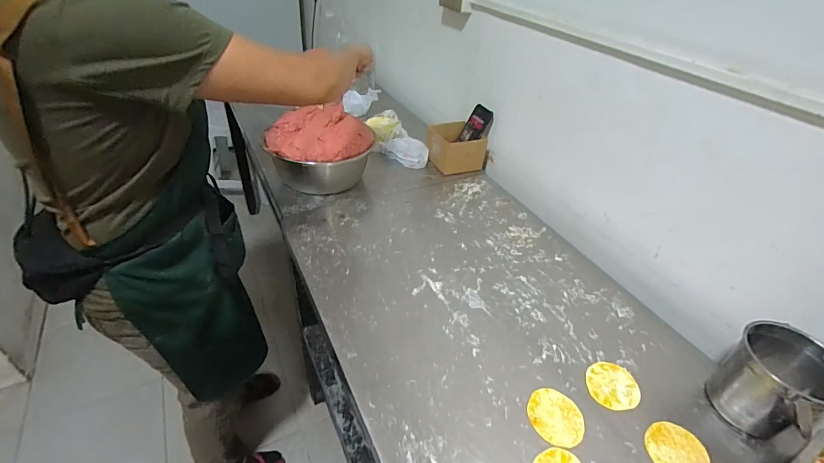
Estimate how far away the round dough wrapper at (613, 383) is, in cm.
65.2
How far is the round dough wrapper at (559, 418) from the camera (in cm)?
60.3
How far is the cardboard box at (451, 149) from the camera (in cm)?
118.0
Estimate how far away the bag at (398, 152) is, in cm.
119.4
